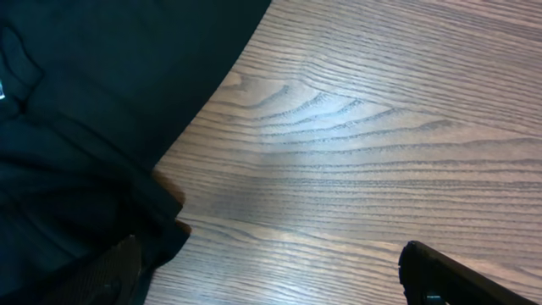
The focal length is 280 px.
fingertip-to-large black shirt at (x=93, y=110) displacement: left: 13 cm, then up: 1 cm, then forward: 13 cm
